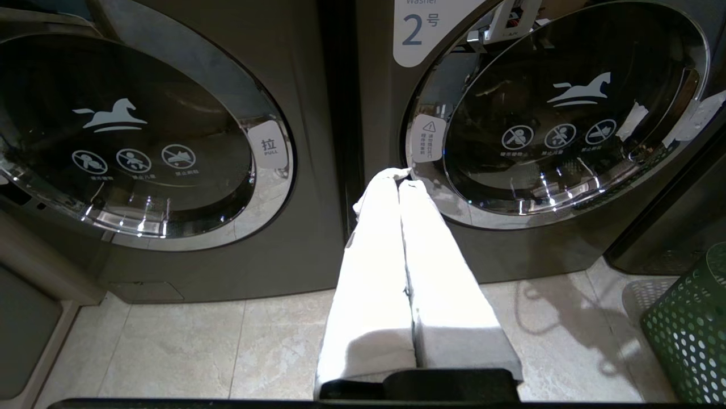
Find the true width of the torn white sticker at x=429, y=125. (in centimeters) Something like 5.4 cm.
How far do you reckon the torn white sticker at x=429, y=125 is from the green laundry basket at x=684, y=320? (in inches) That's roughly 29.5 in.
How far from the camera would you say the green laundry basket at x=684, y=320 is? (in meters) Its depth is about 0.819 m.
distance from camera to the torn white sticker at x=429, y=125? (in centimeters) The depth is 60.4 cm.
